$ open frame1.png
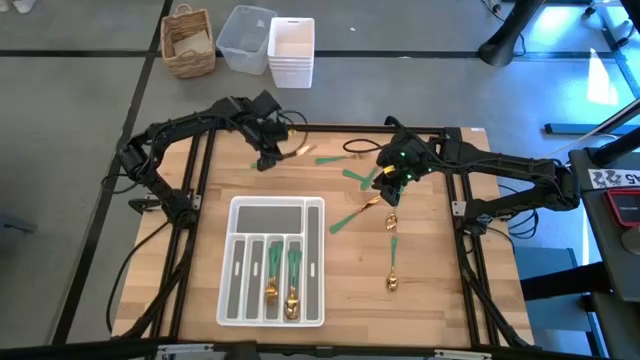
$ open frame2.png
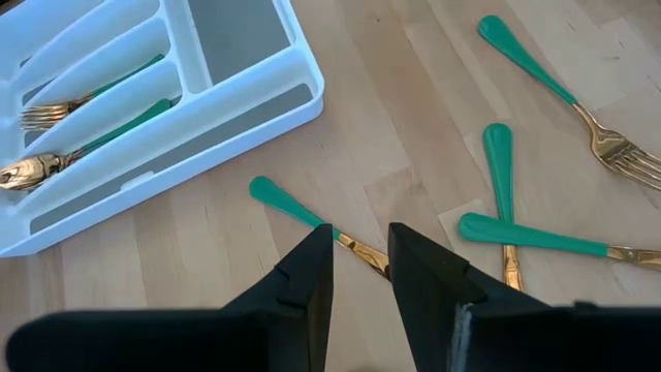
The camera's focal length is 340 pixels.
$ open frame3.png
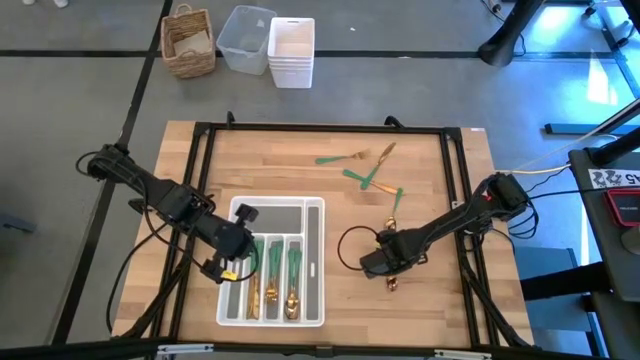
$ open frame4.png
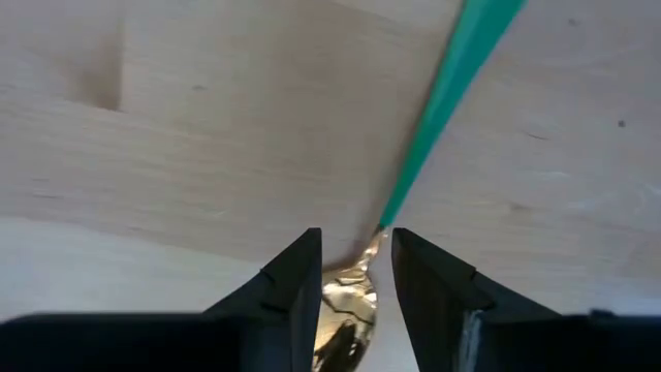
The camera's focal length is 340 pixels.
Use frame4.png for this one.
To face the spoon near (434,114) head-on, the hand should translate 2.4 cm to the right and 3.9 cm up.
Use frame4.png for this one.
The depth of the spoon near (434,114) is 11.2 cm.
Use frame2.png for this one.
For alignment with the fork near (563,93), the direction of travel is right.
